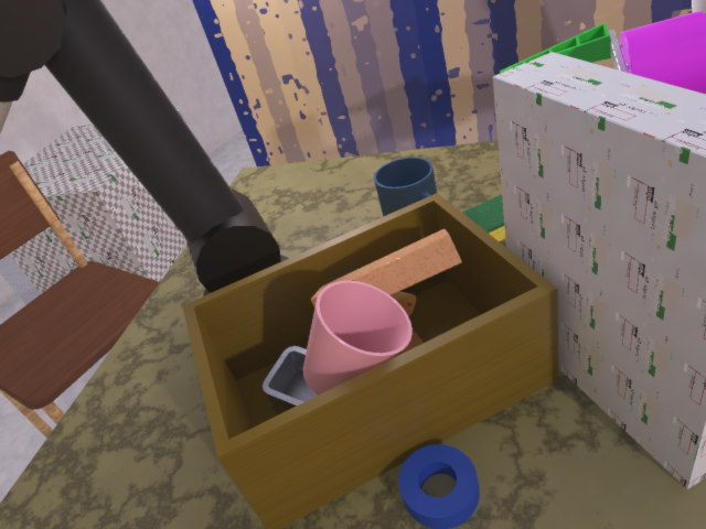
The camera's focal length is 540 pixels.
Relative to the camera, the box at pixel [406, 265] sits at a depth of 0.50 meters.
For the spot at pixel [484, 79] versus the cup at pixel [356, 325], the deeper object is the spot at pixel [484, 79].
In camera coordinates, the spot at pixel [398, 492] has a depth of 0.47 meters.
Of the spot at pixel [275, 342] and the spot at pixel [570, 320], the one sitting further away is the spot at pixel [275, 342].
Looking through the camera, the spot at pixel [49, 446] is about 0.61 meters away.
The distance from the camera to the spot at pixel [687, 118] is 0.31 meters.
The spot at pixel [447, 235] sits 0.49 meters from the camera.
